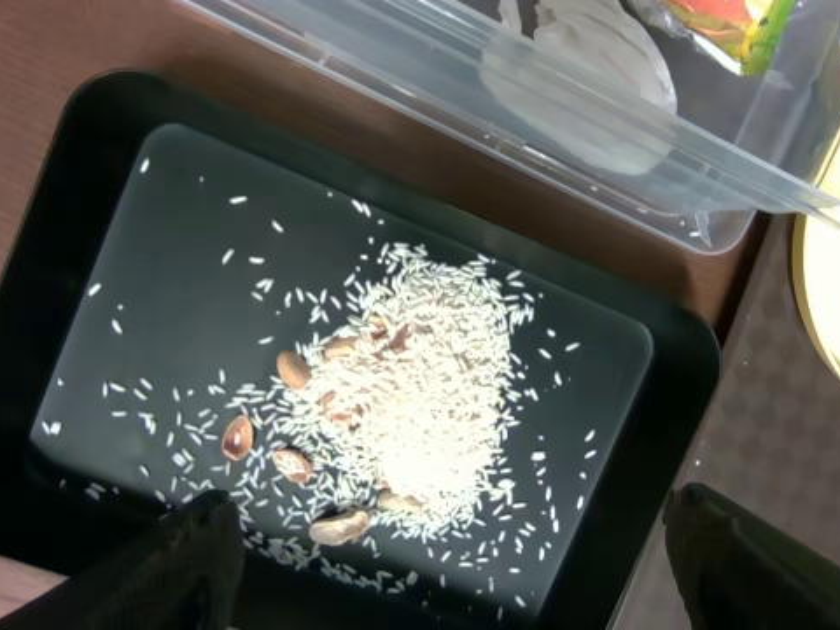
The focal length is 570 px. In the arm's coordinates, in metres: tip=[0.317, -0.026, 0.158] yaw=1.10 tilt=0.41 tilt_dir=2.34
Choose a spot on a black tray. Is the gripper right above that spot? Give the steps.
Black tray: pixel (11, 504)
Where the gripper would land: (396, 364)
Error right in the picture ≈ -0.161 m
Error up in the picture ≈ -0.056 m
Picture right, in the arm's axes = (cos(yaw), sin(yaw)) = (cos(1.10), sin(1.10)) = (0.454, 0.891)
Picture up, in the arm's axes = (-sin(yaw), cos(yaw)) = (-0.891, 0.454)
Move = error right · picture right + error up · picture up = -0.161 · (0.454, 0.891) + (-0.056) · (-0.891, 0.454) = (-0.023, -0.169) m
Target = tip + move = (0.317, -0.026) + (-0.023, -0.169) = (0.294, -0.195) m
Distance to move = √((-0.023)² + (-0.169)²) = 0.171 m
Lined up (within 0.02 m)? 0.171 ≥ 0.02, so no
